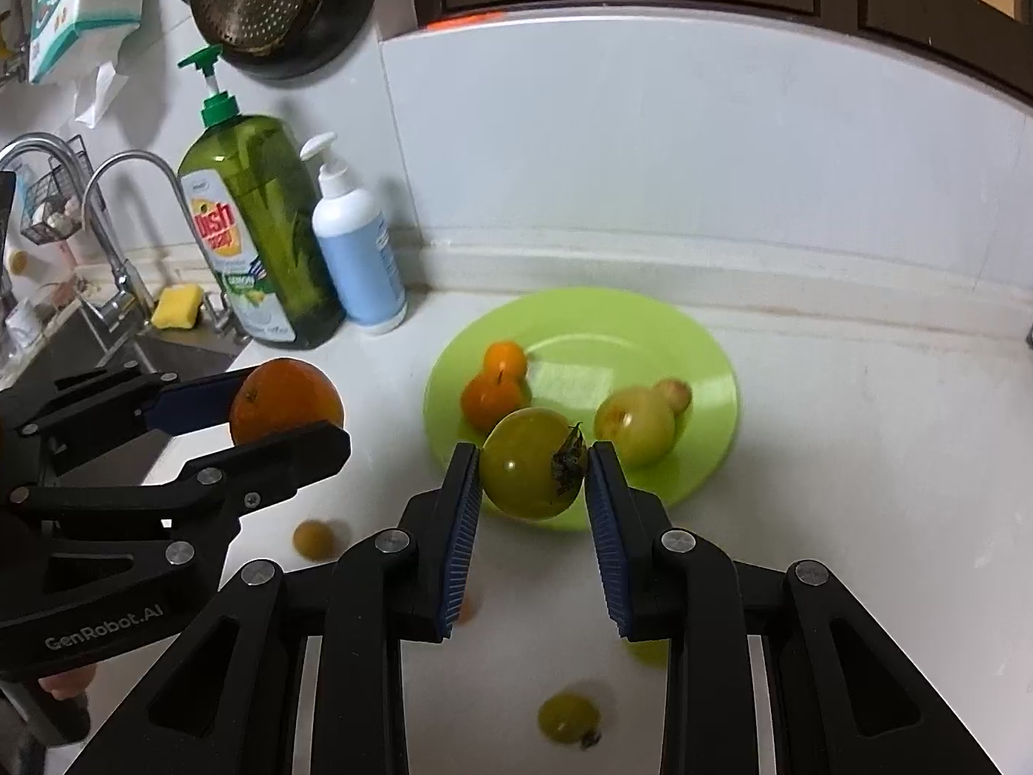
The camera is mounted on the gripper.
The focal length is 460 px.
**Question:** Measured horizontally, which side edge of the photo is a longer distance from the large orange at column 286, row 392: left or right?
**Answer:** right

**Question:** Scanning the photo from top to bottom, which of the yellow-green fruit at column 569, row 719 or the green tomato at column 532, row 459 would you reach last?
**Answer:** the yellow-green fruit

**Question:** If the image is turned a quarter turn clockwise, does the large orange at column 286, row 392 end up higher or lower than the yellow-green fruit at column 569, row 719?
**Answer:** higher

